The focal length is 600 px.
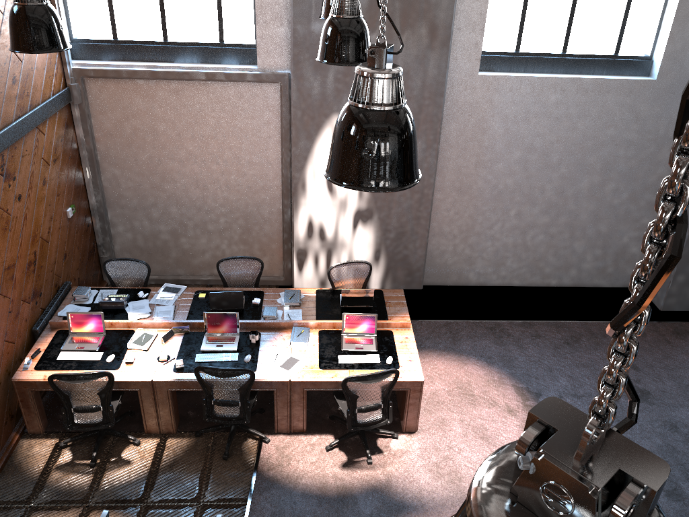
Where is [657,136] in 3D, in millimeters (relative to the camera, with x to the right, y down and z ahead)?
(4249, -1651, 8112)

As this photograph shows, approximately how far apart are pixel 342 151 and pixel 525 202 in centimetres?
652

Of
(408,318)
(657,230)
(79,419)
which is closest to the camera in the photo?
(657,230)

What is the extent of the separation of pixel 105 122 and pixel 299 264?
3.15 metres

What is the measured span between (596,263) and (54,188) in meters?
7.59

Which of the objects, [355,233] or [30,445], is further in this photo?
[355,233]

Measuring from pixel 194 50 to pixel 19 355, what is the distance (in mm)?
4130

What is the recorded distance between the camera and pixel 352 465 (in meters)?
6.03

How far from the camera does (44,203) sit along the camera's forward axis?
6833 mm

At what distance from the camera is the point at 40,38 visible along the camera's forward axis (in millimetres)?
4485

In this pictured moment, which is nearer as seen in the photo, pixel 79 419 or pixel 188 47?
pixel 79 419

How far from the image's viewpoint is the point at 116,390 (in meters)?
6.19

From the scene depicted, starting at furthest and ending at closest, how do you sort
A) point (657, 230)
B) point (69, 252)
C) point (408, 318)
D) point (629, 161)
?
point (629, 161) → point (69, 252) → point (408, 318) → point (657, 230)

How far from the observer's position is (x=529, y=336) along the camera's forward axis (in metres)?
8.05

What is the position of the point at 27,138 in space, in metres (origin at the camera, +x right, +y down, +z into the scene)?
(-3.40, -1.29, 6.40)

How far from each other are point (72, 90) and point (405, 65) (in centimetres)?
410

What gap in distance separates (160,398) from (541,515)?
597cm

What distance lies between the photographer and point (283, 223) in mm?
8473

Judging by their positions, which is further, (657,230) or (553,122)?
(553,122)

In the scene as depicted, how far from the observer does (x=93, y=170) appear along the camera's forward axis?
7958 millimetres

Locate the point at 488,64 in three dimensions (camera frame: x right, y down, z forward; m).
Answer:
(1.86, -2.51, 7.73)

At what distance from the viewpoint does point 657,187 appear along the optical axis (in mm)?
8489

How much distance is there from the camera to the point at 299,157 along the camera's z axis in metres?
7.70
